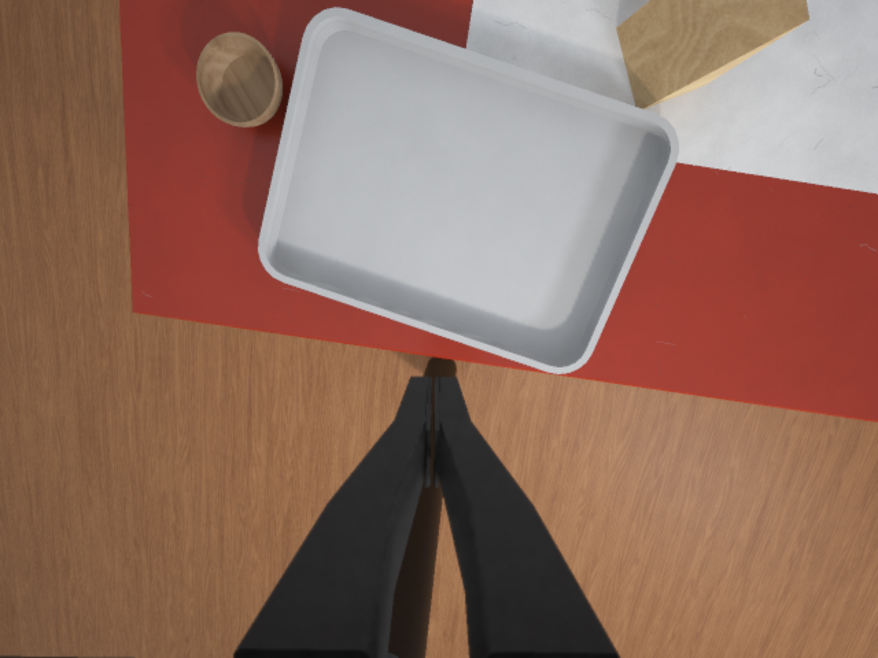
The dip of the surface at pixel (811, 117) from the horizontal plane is 0 deg.
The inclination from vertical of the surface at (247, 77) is 90 deg.
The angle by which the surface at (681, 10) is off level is 63 deg.
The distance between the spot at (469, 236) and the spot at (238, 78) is 19 cm.
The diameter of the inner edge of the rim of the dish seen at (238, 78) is 5 cm.
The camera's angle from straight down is 14 deg.
